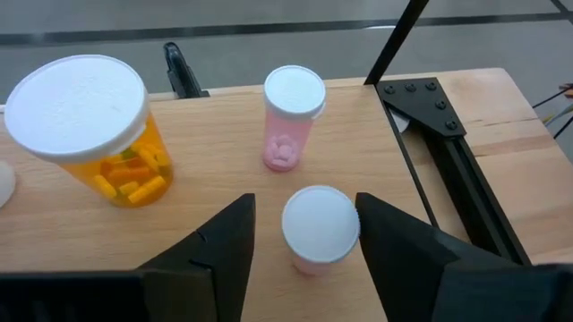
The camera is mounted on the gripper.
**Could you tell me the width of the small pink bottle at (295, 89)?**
2.3cm

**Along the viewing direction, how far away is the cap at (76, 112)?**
10.2cm

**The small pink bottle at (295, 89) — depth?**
12.3cm

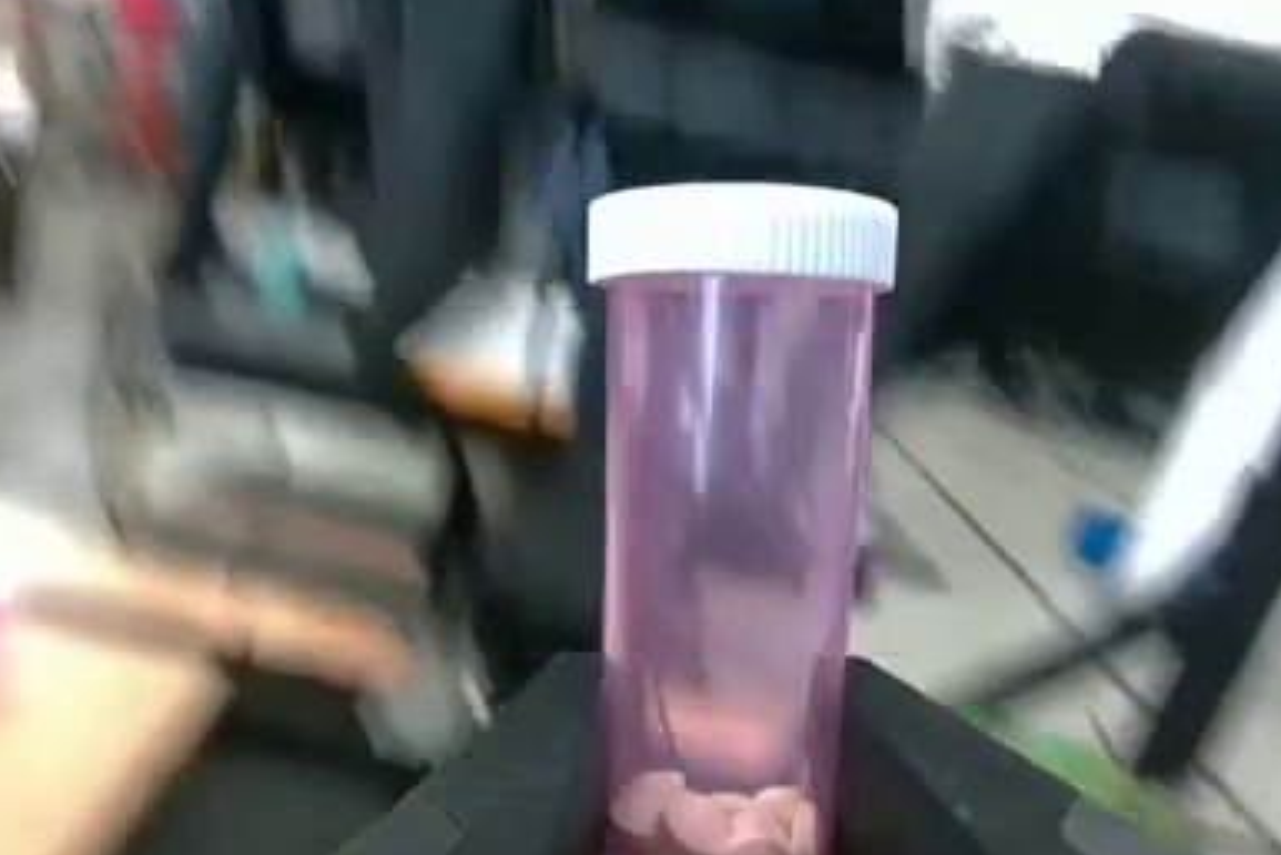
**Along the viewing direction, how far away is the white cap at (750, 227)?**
7.9cm

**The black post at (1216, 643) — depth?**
58.4cm

